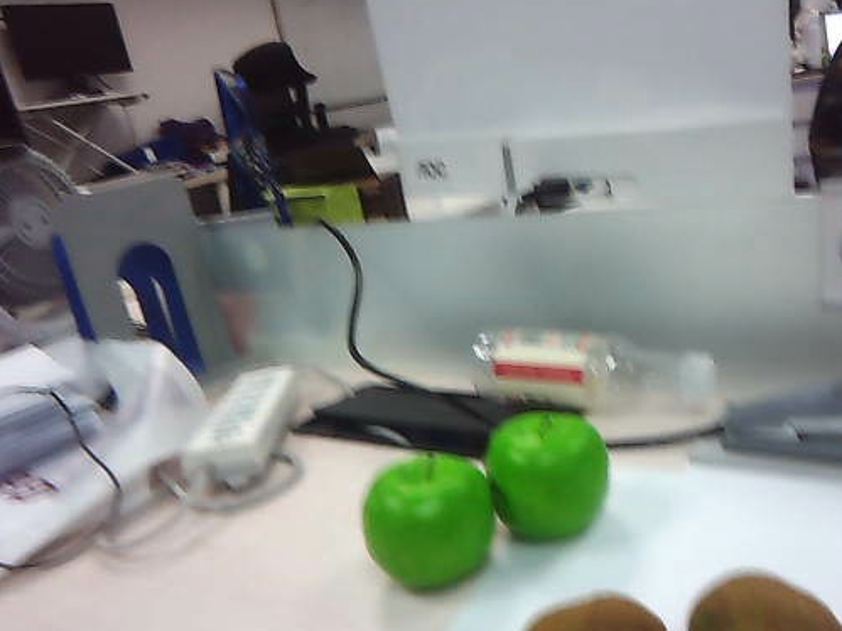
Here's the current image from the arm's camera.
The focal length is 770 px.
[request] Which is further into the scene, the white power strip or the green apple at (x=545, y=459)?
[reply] white power strip
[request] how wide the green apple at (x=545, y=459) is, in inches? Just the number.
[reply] 2.9
